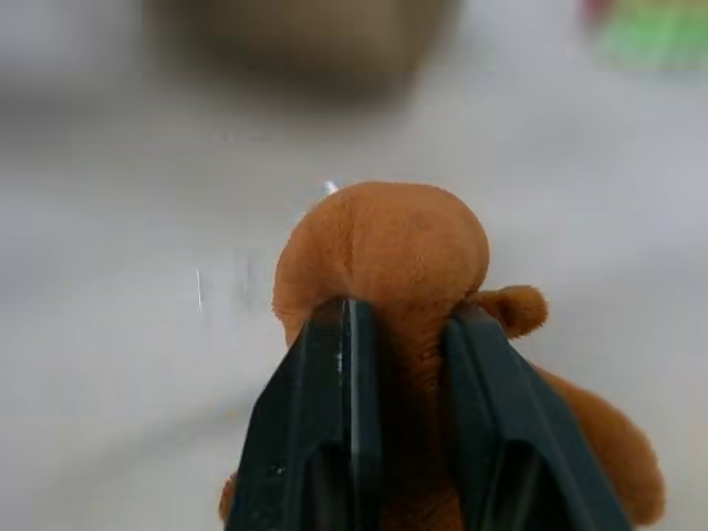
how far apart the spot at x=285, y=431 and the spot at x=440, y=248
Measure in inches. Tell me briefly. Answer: That's roughly 1.7 inches.
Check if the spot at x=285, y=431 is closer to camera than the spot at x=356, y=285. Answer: yes
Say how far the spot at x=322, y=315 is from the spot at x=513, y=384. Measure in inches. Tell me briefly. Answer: That's roughly 1.4 inches.
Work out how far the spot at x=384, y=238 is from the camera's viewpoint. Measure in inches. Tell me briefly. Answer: I'd estimate 3.4 inches.
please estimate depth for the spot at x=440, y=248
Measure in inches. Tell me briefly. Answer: Looks like 3.3 inches.
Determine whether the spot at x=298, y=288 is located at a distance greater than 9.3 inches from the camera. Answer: no
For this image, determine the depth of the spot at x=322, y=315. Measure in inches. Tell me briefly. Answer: About 3.3 inches.
